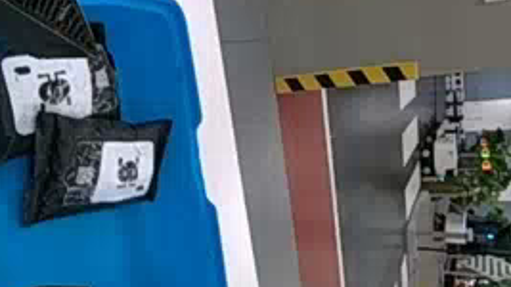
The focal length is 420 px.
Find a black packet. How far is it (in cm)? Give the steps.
Position in the image: (100, 154)
Edges: (94, 208), (101, 119)
Size in the image = sqrt((101 - 94)**2 + (208 - 119)**2) = 89 px
Real size ~ 7.8 cm
Depth = focal length * real size / size in the image = 420 * 7.8 / 89 = 36.8 cm
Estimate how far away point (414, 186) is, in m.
7.802
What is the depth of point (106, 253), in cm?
40.1
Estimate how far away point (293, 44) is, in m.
2.359
